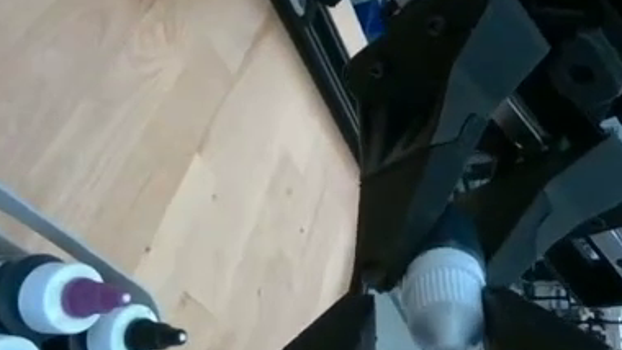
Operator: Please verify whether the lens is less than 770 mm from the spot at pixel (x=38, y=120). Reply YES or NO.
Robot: YES
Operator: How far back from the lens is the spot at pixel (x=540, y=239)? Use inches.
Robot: 5.2 in
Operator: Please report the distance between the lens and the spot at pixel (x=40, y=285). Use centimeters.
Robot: 20.4 cm
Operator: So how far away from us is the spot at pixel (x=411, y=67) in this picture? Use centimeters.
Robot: 14.4 cm
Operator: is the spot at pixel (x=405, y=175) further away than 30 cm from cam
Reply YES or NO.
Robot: NO
